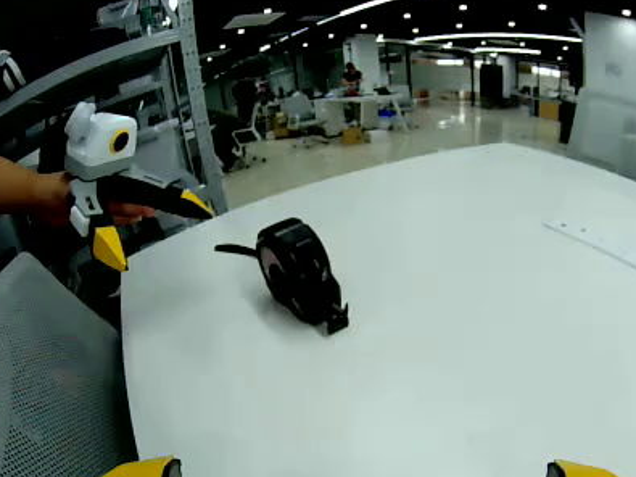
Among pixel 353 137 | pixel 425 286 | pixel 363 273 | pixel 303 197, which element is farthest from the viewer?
pixel 353 137

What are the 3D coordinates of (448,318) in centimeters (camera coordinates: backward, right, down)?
(-27.7, 11.4, 6.8)

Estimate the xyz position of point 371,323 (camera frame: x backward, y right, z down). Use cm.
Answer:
(-29.4, 4.7, 7.5)

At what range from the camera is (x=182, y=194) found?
14.07 inches

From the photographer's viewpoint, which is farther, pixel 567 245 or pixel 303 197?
pixel 303 197

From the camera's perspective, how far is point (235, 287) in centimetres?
40.9

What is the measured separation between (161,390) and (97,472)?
0.102 meters

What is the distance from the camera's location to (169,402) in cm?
25.2

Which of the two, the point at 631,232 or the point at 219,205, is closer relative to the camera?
the point at 631,232

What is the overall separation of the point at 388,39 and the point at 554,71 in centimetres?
298.0

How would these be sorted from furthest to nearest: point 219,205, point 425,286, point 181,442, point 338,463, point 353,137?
1. point 353,137
2. point 219,205
3. point 425,286
4. point 181,442
5. point 338,463

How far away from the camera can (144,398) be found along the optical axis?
10.28 inches

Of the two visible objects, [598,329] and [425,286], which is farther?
[425,286]

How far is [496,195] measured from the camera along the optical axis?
521mm

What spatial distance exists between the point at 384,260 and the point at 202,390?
248 millimetres

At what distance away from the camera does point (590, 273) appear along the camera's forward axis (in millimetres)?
291

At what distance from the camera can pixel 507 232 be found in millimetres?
400

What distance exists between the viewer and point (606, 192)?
0.485 m

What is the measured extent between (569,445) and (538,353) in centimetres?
8.6

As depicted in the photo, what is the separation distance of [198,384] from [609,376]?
34.4cm

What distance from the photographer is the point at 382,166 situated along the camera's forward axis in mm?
815

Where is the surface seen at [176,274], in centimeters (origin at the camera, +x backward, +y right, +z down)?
(-48.1, -21.4, 4.7)

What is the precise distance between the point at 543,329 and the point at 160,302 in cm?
44.3
